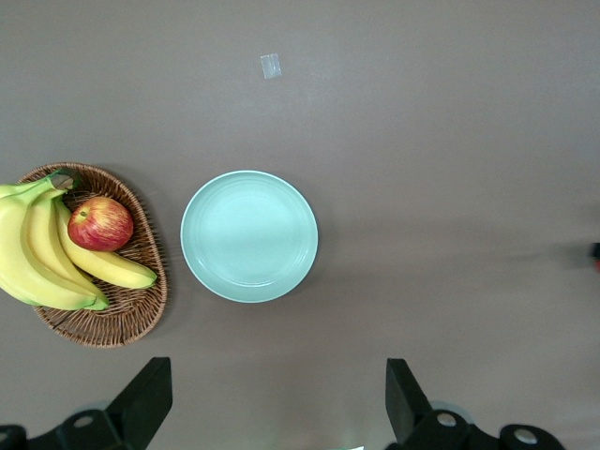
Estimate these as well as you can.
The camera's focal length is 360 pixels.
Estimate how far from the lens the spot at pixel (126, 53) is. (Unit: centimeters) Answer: 49.1 centimeters.
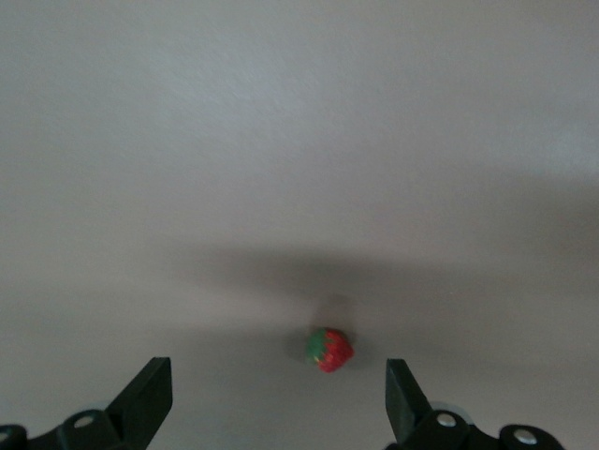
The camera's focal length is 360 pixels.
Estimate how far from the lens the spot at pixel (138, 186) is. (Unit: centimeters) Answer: 26.6 centimeters.
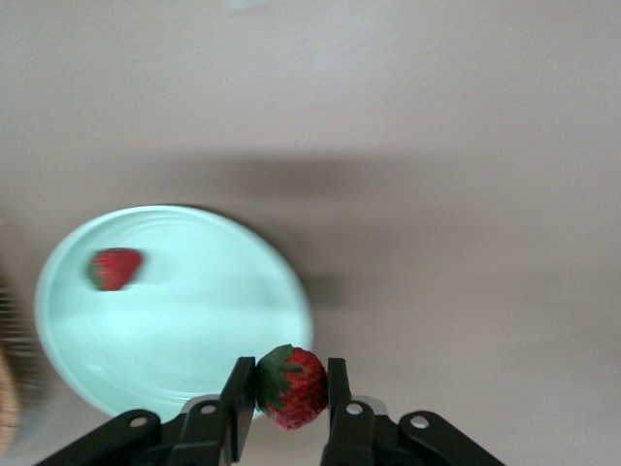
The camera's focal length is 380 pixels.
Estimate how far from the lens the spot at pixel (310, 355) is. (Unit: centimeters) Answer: 15.7 centimeters.
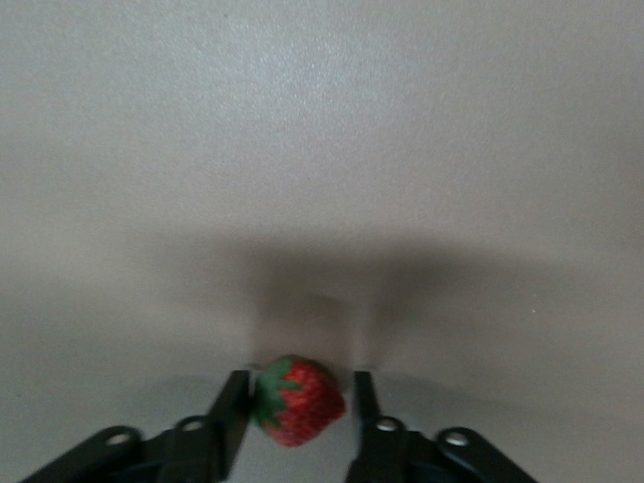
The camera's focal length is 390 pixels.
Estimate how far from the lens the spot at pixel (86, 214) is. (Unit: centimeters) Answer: 15.1 centimeters.
